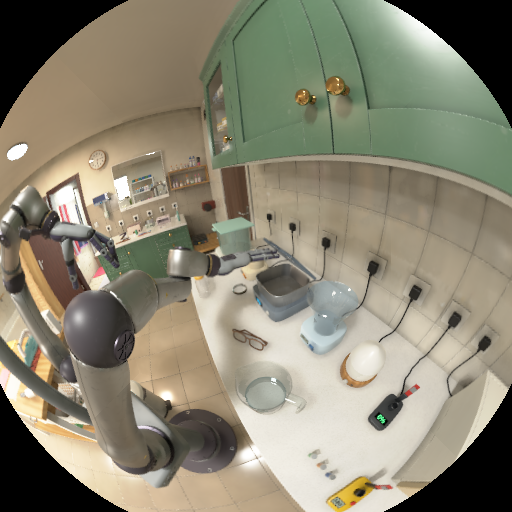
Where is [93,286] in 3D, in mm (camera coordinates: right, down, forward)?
(-3363, 631, 2402)

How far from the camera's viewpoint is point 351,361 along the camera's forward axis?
1.117 feet

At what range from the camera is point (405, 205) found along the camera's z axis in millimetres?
349

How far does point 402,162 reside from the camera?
17.0cm

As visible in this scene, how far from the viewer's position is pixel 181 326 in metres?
1.66

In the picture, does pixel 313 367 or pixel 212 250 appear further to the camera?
pixel 212 250

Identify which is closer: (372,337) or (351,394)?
(351,394)

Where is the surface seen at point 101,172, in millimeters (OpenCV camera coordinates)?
(-2212, -1196, 1550)

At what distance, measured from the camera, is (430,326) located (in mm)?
317

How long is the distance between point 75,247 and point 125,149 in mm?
2235

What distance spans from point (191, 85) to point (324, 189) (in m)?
1.94

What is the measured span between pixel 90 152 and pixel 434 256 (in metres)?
3.39

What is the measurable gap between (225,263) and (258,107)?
0.46 m

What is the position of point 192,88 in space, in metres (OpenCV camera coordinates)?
(-0.723, -1.908, 1.201)

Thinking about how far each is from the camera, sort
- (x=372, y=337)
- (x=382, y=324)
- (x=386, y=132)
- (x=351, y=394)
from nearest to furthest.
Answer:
(x=386, y=132), (x=351, y=394), (x=372, y=337), (x=382, y=324)

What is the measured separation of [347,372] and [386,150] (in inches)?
20.14

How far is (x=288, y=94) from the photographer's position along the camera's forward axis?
0.25m

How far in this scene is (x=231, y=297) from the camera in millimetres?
753

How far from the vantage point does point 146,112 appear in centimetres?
141.3

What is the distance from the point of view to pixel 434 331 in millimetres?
301

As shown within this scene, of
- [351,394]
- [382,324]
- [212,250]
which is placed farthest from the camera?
[212,250]

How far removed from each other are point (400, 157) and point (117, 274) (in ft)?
8.66

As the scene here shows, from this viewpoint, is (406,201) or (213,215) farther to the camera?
(213,215)
